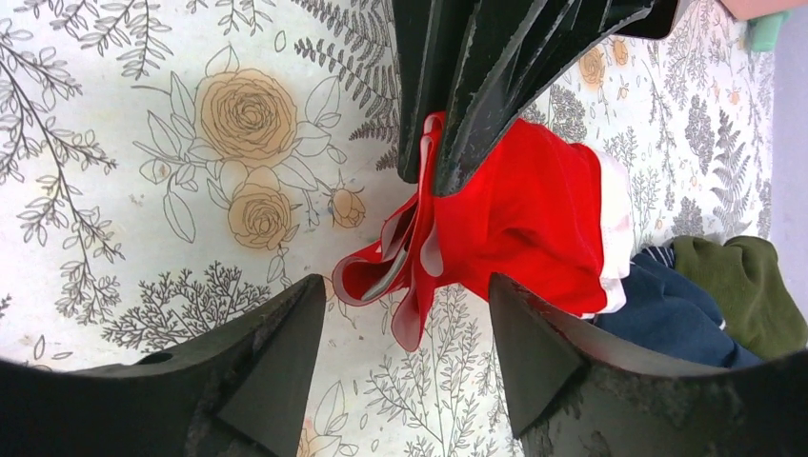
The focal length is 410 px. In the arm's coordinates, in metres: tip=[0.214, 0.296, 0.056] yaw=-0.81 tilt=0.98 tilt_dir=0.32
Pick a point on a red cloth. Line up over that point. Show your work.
Red cloth: pixel (515, 228)
Going straight down, the gripper lands at: (386, 279)
Error right in the image ≈ 0.055 m
Error up in the image ≈ 0.019 m
Image right, in the arm's axes = (cos(yaw), sin(yaw)) = (cos(-0.81), sin(-0.81)) = (0.689, -0.724)
Image up, in the arm's axes = (-sin(yaw), cos(yaw)) = (0.724, 0.689)
Move = error right × image right + error up × image up = 0.055 × (0.689, -0.724) + 0.019 × (0.724, 0.689) = (0.052, -0.027) m
Goal = tip + move = (0.214, 0.296) + (0.052, -0.027) = (0.266, 0.269) m
Distance to move = √(0.052² + (-0.027)²) = 0.059 m
Lined up before moving (within 0.02 m)? 0.059 ≥ 0.02, so no
